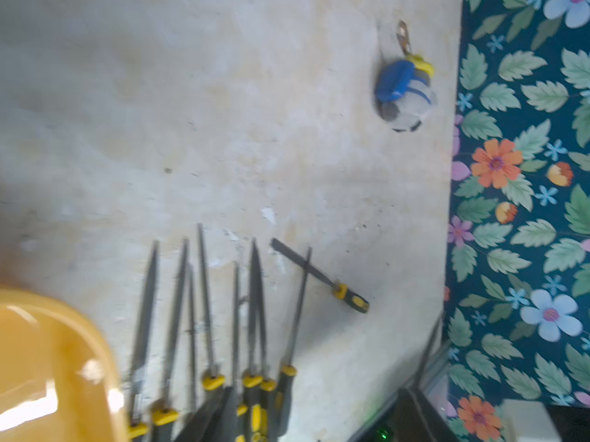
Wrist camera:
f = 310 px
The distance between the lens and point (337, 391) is 38.4 centimetres.
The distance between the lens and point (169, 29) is 22.3 centimetres.
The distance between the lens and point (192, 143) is 24.0 centimetres.
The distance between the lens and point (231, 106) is 25.9 centimetres.
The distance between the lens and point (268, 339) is 30.4 centimetres.
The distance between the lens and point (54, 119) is 18.8 centimetres.
